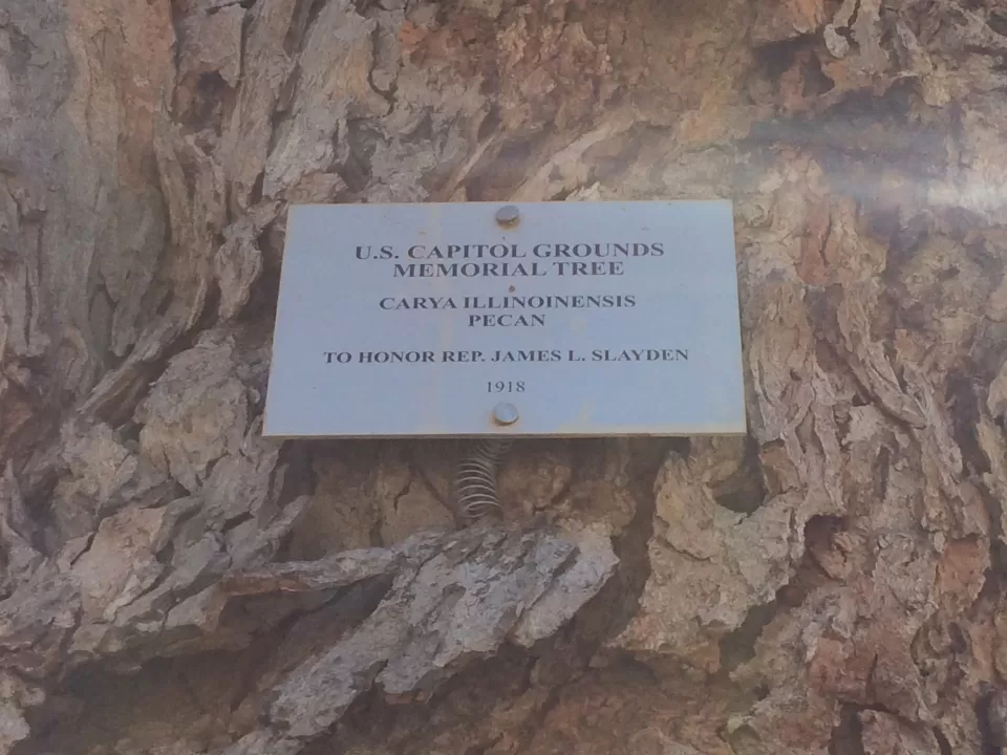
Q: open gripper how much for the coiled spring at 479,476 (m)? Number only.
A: 0.014
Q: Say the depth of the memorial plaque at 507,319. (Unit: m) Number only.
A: 0.542
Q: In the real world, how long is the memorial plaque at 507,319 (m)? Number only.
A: 0.162
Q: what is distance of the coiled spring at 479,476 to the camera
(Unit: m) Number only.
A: 0.539
